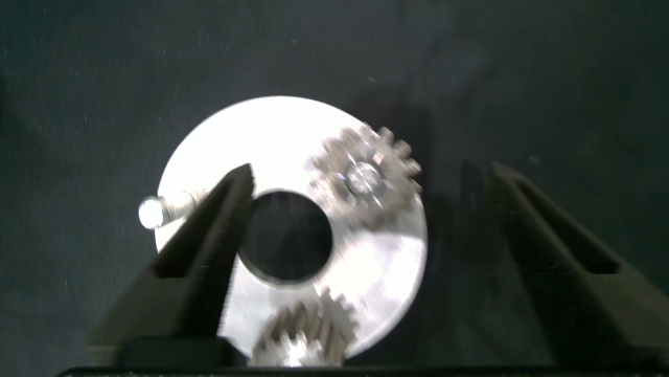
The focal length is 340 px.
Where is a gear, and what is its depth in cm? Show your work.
Position in the image: (366, 187)
Edges: (329, 139), (399, 209)
Size in pixels = sqrt((399 - 329)^2 + (209 - 139)^2) = 99 px
Physical size ≈ 4.0 cm
Depth = focal length * physical size / size in pixels = 340 * 4.0 / 99 = 13.7 cm
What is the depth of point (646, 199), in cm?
15.2
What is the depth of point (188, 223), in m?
0.093
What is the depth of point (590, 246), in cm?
8.4
